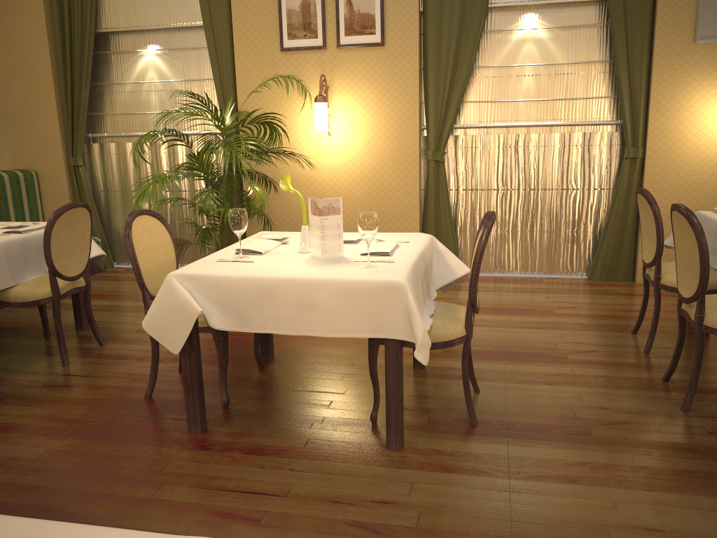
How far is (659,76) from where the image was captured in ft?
16.0

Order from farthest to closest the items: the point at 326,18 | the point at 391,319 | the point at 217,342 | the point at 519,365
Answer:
the point at 326,18 > the point at 519,365 > the point at 217,342 > the point at 391,319

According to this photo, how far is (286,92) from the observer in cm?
552

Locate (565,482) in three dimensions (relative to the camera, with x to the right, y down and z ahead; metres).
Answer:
(0.79, 0.81, 2.36)

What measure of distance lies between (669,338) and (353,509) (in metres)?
2.63

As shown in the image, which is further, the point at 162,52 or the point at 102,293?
the point at 162,52

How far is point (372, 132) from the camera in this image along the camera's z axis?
544cm

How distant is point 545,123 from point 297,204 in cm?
230

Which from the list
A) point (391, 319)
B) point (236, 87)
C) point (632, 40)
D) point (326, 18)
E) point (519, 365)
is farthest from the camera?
point (236, 87)

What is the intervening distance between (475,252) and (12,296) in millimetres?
2649

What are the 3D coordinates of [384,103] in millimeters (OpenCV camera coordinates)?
(221, -1431, 5367)

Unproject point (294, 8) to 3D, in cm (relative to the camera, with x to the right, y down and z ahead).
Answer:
(-55, -224, 533)

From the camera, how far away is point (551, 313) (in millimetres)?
4469

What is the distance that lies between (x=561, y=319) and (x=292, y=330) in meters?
2.45

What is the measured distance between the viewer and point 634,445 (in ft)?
8.60

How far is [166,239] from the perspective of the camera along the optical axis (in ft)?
11.0

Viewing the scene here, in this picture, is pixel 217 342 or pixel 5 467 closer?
pixel 5 467

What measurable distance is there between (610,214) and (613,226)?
11cm

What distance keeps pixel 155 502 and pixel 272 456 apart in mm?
500

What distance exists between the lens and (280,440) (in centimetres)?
274

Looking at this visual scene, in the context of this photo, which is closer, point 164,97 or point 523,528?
point 523,528

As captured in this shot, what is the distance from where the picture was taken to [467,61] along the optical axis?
5162mm

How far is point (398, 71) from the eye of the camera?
5285mm
